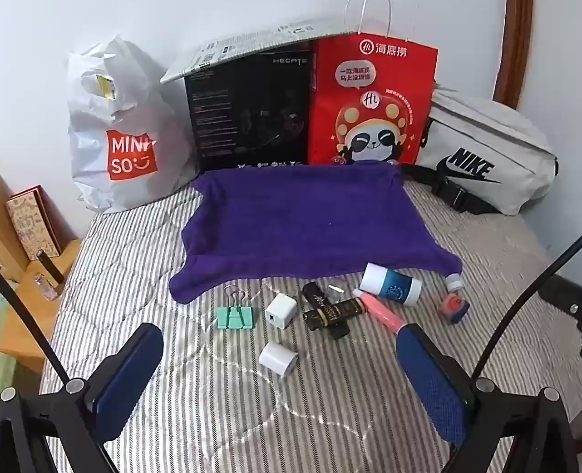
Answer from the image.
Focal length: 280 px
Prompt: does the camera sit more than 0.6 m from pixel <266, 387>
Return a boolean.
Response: False

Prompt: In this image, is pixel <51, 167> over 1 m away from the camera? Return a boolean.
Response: False

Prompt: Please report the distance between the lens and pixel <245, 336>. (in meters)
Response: 0.304 m

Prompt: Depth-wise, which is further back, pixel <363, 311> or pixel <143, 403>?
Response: Pixel <363, 311>

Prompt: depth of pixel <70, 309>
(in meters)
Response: 0.308 m

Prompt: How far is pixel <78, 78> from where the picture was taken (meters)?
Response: 0.244 m

